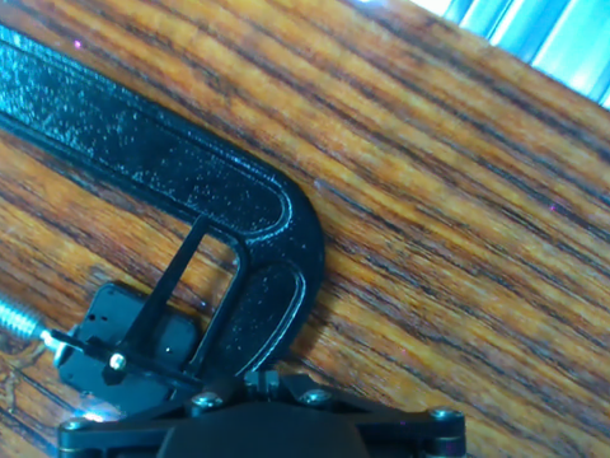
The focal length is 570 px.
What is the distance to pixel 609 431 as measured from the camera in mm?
293

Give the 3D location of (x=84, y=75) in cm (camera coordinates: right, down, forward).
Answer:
(-10.3, -7.2, 26.4)

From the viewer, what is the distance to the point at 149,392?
0.884ft

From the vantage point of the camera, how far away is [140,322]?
26.2 cm

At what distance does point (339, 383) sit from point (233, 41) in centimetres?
17.6

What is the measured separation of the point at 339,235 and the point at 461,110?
0.270 ft

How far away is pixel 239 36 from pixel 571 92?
0.157 metres

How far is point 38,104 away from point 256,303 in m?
0.139

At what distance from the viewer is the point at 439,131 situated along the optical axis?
276 mm

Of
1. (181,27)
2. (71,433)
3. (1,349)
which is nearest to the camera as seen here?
(71,433)

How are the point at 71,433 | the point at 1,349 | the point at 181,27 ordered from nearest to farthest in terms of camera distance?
the point at 71,433
the point at 181,27
the point at 1,349

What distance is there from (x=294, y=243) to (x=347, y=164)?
0.152 feet

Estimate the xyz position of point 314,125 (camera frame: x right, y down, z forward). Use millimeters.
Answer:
(5, -50, 277)

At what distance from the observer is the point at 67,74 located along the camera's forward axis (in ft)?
0.866

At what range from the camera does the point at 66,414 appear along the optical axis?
0.297 metres

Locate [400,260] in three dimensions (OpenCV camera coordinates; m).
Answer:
(0.047, 0.015, 0.284)

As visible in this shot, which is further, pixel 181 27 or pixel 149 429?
pixel 181 27

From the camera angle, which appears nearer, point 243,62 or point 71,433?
point 71,433

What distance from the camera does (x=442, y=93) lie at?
27.4cm

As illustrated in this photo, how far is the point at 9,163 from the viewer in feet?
0.916

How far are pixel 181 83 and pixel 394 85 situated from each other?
0.336 ft

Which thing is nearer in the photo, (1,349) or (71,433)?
(71,433)

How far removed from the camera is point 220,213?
27.0cm
